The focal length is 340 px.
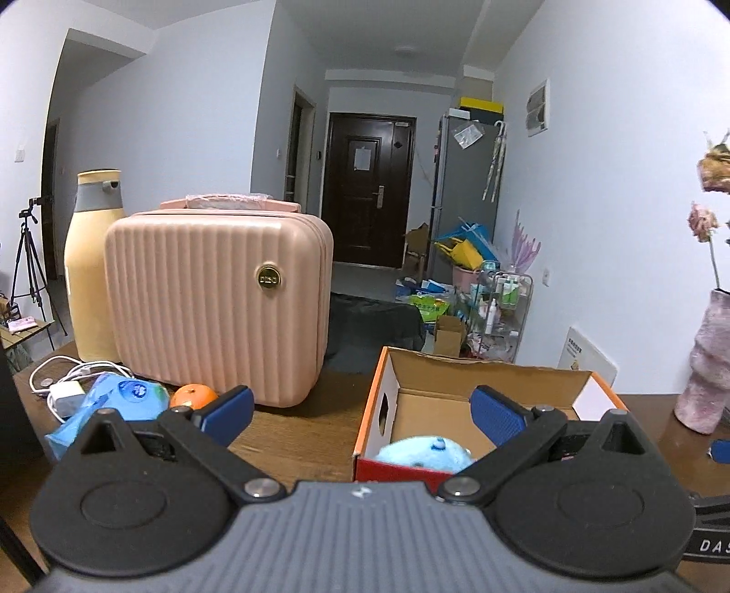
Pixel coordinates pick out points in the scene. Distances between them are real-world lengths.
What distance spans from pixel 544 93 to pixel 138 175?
3.228 m

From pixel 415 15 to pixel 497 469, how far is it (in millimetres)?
3310

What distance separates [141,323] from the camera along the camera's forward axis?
376mm

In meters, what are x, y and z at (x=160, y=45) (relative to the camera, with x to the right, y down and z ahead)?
(-1.865, -2.384, 2.017)

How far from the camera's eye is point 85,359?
424 mm

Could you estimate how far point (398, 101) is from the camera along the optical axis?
396.1cm

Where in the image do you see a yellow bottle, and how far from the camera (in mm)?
(91,255), 380 mm

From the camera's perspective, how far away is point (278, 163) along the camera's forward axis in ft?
9.466

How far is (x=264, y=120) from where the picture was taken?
237.6 cm

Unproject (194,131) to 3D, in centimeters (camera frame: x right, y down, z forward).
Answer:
(-137.1, -140.8, 227.2)

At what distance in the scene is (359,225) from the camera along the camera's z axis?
4596 mm

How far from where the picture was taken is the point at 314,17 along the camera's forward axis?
2.279m

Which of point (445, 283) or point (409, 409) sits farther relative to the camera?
point (445, 283)

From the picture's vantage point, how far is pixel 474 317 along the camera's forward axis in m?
2.127

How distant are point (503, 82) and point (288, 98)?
2007 mm

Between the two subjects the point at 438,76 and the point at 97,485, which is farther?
the point at 438,76

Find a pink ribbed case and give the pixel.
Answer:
(215, 301)

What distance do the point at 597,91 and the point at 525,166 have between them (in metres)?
1.013

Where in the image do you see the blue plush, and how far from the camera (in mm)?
(424, 451), 256 mm

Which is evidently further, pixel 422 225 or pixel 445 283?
pixel 422 225
